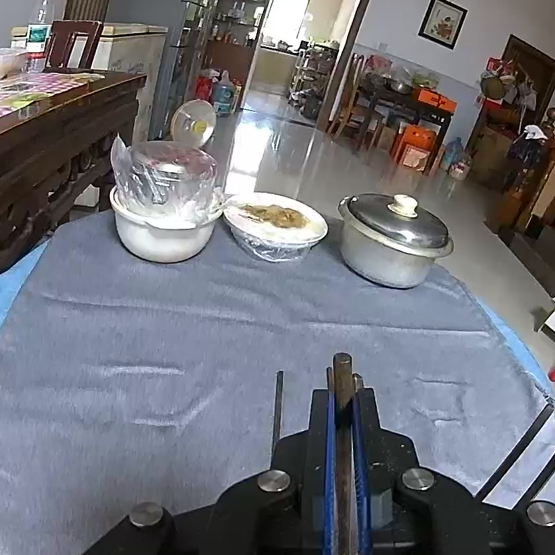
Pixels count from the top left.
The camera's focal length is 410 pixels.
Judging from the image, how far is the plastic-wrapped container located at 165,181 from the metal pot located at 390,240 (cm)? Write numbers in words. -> thirty-six centimetres
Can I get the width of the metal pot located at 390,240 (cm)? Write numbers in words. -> twenty centimetres
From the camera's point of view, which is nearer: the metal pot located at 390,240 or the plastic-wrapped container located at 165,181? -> the plastic-wrapped container
